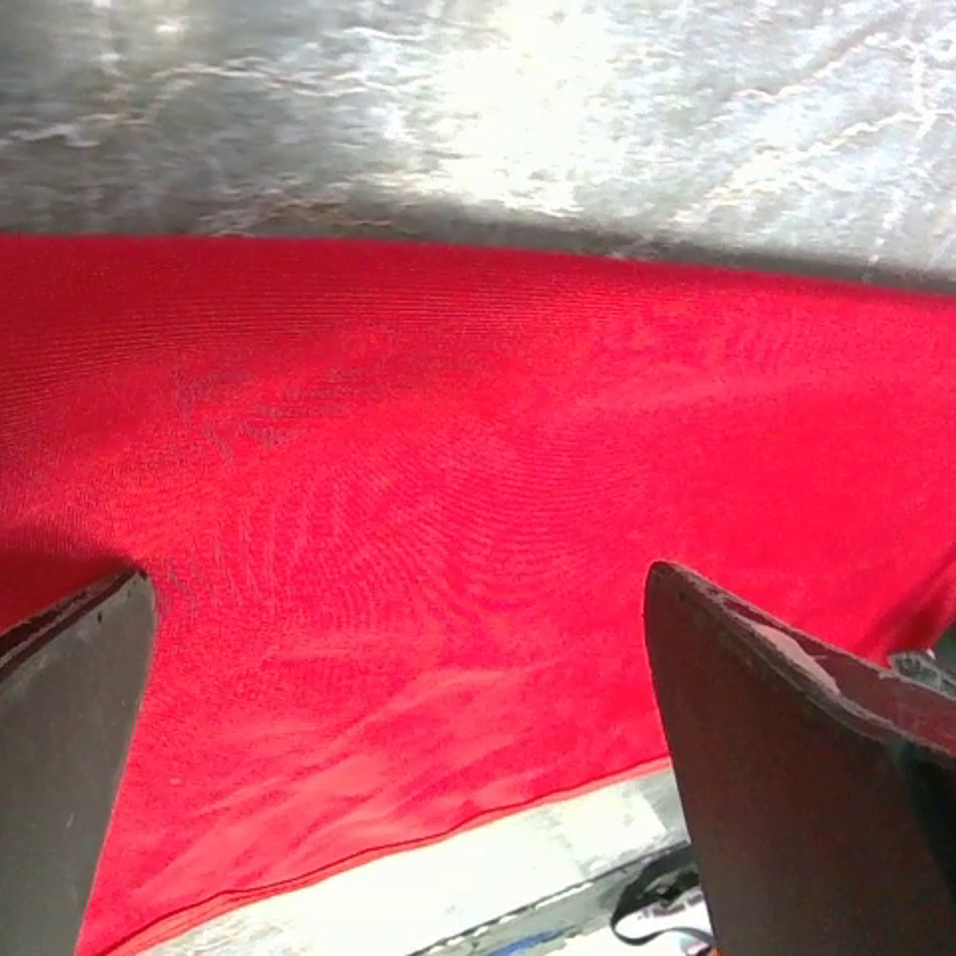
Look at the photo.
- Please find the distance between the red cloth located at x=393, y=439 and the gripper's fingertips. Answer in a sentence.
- The straight-line distance between the gripper tips and the red cloth located at x=393, y=439 is 26 mm.
